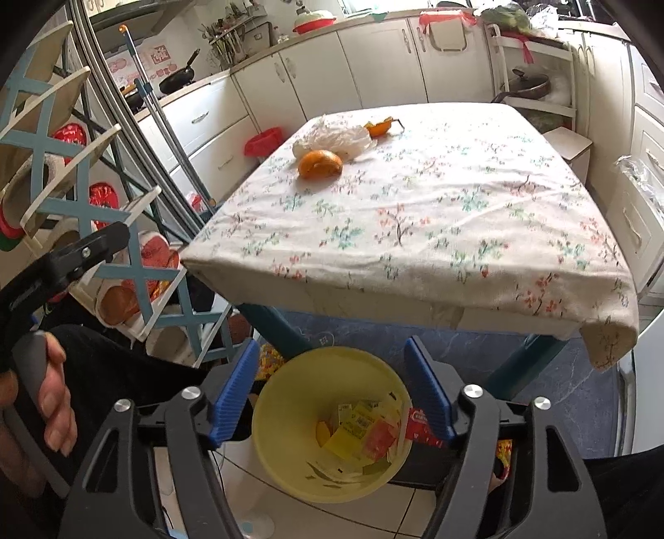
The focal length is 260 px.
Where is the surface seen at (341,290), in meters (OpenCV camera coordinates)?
(0.008, 0.010, 0.189)

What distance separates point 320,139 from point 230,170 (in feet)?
4.693

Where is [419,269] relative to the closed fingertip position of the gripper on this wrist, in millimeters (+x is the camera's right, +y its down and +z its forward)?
(58, -42, 34)

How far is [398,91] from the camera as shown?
39.51 inches

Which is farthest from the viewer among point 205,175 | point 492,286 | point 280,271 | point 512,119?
point 205,175

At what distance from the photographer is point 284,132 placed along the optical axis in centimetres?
137.9

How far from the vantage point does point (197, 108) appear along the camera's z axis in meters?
1.149

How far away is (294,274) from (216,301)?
405mm

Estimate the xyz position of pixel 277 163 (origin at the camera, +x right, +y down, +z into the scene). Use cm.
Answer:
(-8.6, -18.3, 37.7)

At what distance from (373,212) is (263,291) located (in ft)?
0.412

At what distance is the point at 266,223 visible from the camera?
0.857 feet

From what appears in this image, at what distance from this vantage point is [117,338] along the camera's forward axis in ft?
1.290

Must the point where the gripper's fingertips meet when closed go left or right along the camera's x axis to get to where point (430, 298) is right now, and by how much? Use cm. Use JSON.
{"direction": "right", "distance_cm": 6.5}

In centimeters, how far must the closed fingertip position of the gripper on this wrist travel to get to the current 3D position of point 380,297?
6.3

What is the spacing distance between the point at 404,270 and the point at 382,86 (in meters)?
1.308

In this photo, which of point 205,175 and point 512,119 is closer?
point 512,119

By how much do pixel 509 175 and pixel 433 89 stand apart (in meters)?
1.136

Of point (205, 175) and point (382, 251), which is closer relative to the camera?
point (382, 251)

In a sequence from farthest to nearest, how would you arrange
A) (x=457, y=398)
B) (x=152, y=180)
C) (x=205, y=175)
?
1. (x=205, y=175)
2. (x=152, y=180)
3. (x=457, y=398)

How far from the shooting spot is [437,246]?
0.169m

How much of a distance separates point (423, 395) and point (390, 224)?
5.77 inches

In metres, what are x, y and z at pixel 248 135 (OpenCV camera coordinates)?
(-0.557, -0.958, 1.470)

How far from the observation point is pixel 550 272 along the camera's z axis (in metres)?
0.121

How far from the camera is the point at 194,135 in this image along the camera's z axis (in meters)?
1.187

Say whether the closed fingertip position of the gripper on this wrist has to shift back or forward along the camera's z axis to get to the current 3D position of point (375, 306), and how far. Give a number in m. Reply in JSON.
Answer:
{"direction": "forward", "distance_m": 0.059}

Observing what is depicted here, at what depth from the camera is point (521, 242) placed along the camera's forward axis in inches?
5.68

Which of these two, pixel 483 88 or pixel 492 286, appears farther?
pixel 483 88
